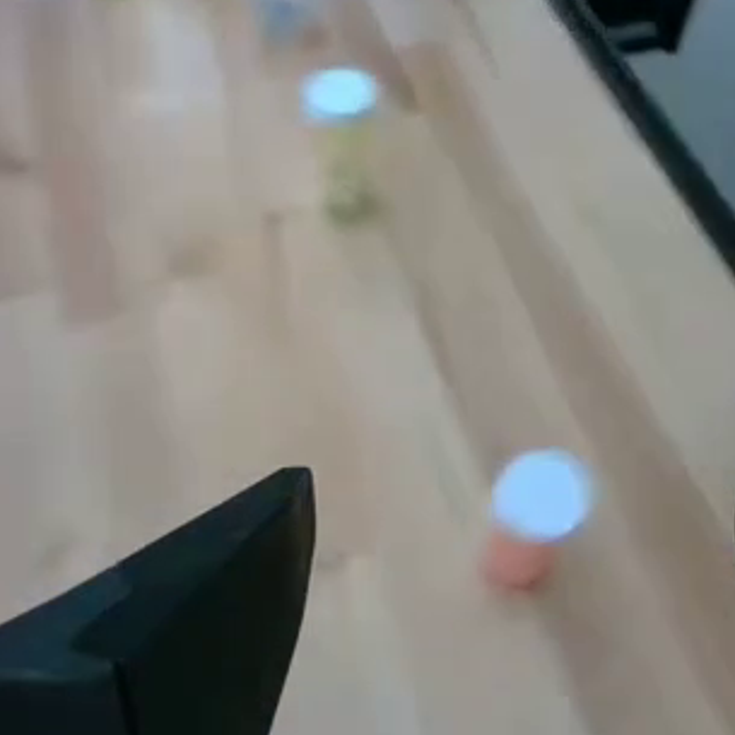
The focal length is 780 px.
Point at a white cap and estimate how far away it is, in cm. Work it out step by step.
Location: (541, 495)
Edge pixels: (492, 495), (591, 495)
Apparent size = 591 − 492 = 99 px
Actual size ≈ 2.8 cm
Distance from the camera = focal length × actual size / apparent size = 780 × 2.8 / 99 = 22.1 cm
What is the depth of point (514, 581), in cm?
26.3
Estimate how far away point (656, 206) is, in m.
0.363
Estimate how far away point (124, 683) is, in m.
0.059
